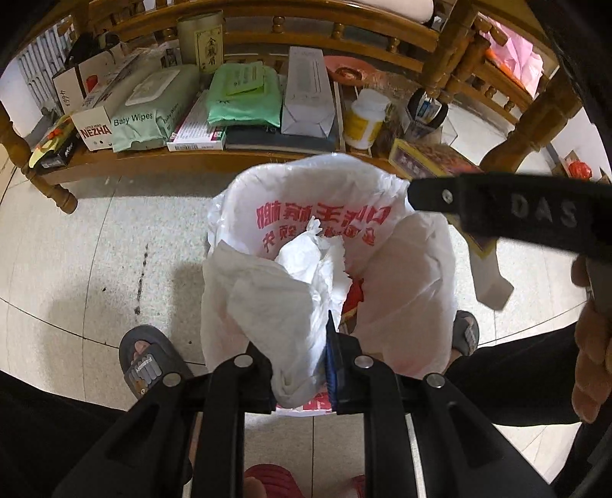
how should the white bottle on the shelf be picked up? grip its sides gently, keep it upright
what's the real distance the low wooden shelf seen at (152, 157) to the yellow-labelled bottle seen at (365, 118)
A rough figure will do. approx. 0.31m
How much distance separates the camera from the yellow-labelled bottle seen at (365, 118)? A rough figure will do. approx. 0.27m
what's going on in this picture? a black gripper is holding crumpled white tissue over a bin lined with a plastic bag, with boxes and packs on a wooden shelf behind it.
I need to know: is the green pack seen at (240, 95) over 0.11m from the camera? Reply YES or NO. YES
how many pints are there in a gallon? 8 pints
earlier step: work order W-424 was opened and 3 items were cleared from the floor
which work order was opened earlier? W-424
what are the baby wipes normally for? they're used for cleaning a baby's skin.
